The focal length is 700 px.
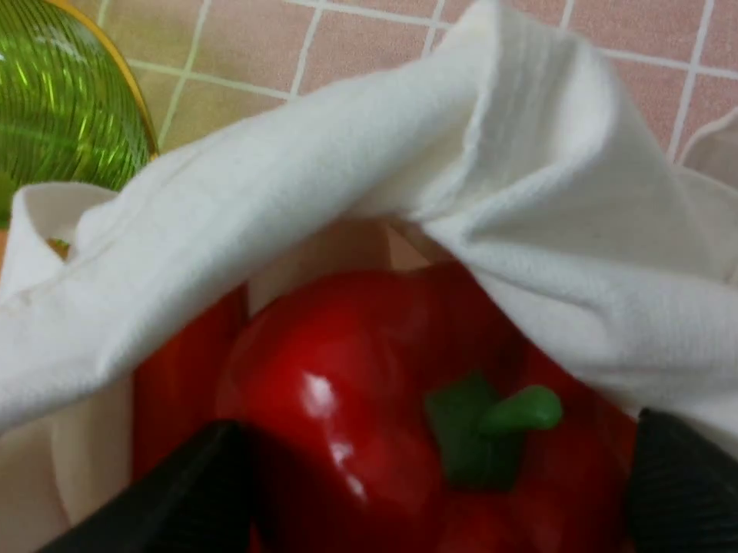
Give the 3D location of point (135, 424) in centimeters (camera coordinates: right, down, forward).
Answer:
(-4.0, 2.6, 12.3)

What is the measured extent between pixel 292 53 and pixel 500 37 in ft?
0.65

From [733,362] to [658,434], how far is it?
0.050ft

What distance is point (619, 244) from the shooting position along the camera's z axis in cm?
10.3

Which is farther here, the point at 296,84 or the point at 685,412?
the point at 296,84

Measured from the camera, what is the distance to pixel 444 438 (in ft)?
0.34

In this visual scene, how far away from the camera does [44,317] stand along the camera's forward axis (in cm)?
10.3

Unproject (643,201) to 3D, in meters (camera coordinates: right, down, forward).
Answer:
(0.041, -0.011, 0.102)

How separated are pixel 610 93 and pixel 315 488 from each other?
70mm

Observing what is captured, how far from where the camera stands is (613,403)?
0.372 ft

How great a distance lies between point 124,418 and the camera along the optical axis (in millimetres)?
121

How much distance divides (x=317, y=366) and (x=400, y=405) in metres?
0.01

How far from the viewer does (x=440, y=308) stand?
0.11 meters

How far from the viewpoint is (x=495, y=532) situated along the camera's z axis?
0.10 m

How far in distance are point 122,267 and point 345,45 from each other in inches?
7.62

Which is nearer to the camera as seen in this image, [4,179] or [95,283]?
[95,283]

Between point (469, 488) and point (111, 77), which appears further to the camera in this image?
point (111, 77)

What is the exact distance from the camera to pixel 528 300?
0.10 metres

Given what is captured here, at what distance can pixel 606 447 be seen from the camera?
0.11m

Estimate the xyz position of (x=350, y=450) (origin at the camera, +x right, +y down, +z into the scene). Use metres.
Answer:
(-0.003, 0.025, 0.099)
